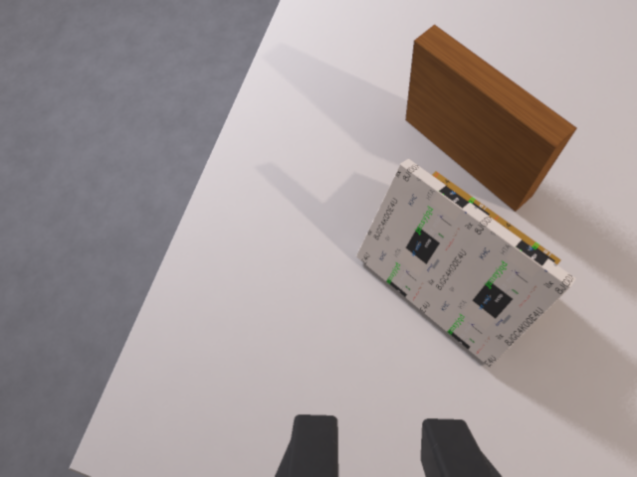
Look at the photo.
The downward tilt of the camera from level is 67 deg.
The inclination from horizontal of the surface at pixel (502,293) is 60 deg.
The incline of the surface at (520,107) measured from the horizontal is 0 deg.
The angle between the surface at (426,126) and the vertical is 0 deg.
